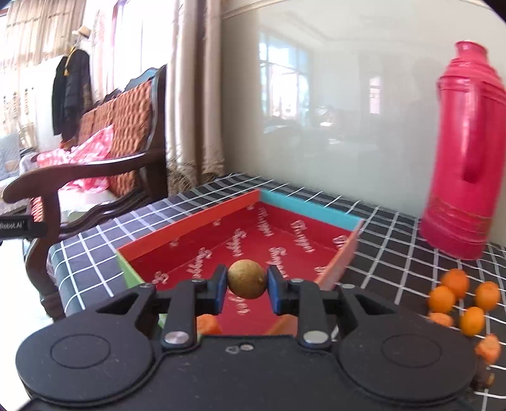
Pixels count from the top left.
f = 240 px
What's the grasp width for the brown round fruit at column 246, row 277 (inches)?
0.8 inches
Depth of the brown round fruit at column 246, row 277 from the viewer?
(a) 2.9 inches
(b) 4.6 inches
(c) 7.2 inches
b
